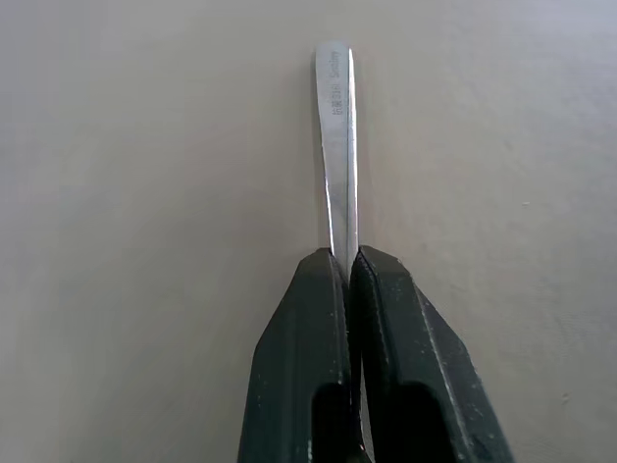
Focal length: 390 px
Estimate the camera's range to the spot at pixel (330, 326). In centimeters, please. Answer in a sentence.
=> The spot at pixel (330, 326) lies at roughly 6.5 centimeters from the camera.
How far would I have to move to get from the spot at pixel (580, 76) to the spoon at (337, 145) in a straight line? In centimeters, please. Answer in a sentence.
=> From the spot at pixel (580, 76) to the spoon at (337, 145) it is 7.8 centimeters.
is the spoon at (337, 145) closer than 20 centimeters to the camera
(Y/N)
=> Y.
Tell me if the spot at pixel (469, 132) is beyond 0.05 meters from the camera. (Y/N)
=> Y.
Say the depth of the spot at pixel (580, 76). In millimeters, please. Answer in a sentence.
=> The estimated depth of the spot at pixel (580, 76) from the camera is 119 millimeters.
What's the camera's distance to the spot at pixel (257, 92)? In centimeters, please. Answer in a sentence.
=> Measured from the camera, the spot at pixel (257, 92) is 11.8 centimeters away.
